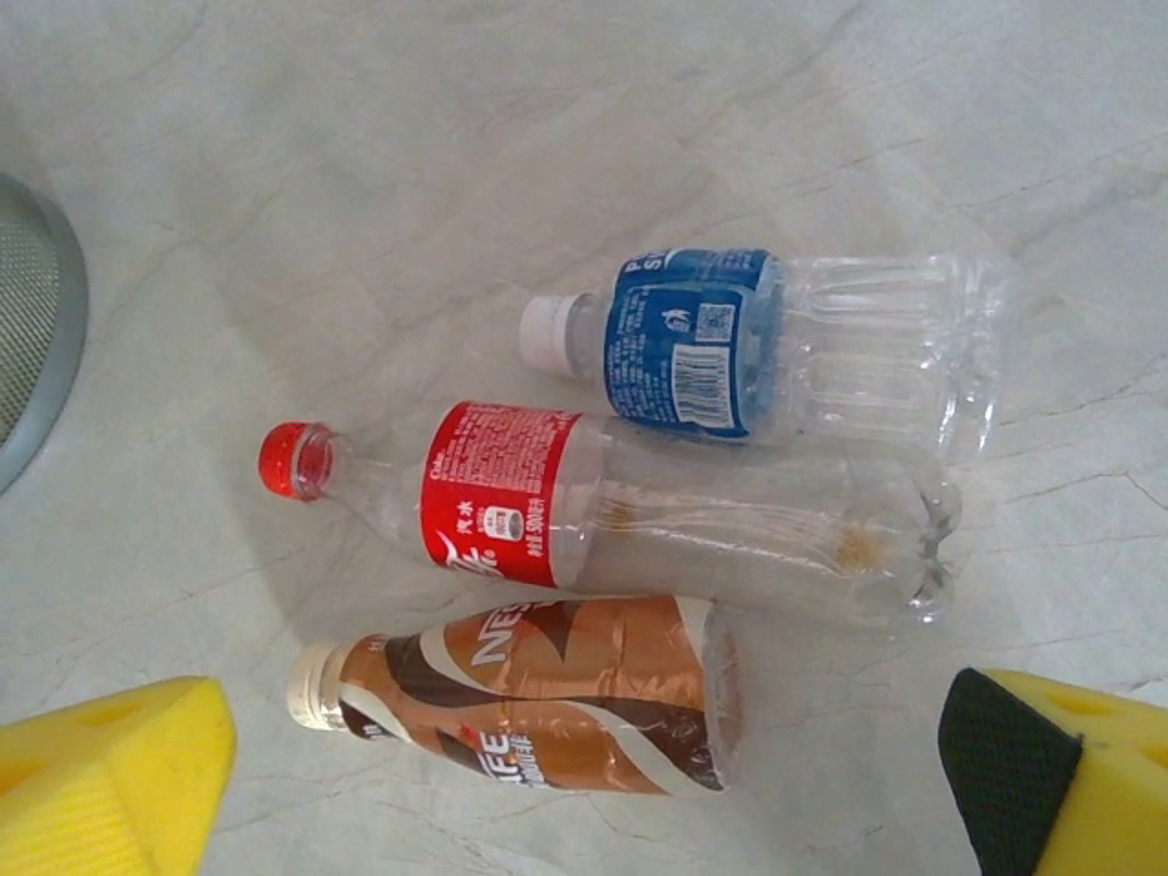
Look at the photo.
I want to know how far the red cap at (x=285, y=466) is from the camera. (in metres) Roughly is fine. 0.27 m
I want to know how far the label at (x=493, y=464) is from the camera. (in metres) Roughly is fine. 0.23 m
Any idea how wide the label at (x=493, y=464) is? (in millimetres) 43 mm
